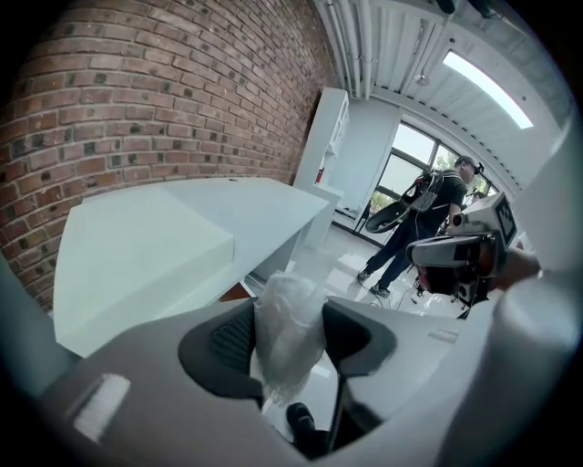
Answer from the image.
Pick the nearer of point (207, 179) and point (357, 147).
Point (207, 179)

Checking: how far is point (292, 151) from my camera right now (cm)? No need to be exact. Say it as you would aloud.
One hundred thirty-five centimetres

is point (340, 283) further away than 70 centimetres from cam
Yes

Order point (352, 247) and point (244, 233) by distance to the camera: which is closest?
Point (244, 233)

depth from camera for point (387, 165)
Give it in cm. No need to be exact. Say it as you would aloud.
Two hundred twenty-eight centimetres

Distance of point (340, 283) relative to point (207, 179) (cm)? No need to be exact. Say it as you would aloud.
One hundred forty-seven centimetres

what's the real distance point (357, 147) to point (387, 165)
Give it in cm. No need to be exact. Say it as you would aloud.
Eighty centimetres

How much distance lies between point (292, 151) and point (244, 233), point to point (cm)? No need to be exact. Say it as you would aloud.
One hundred thirty-four centimetres

